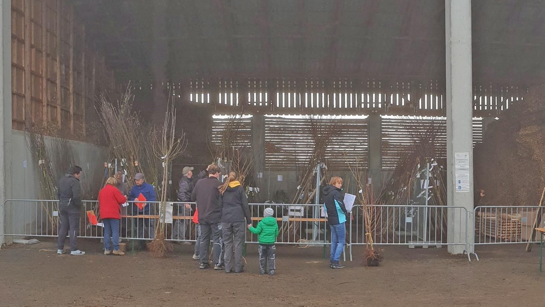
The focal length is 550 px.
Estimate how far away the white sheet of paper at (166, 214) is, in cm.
923.4
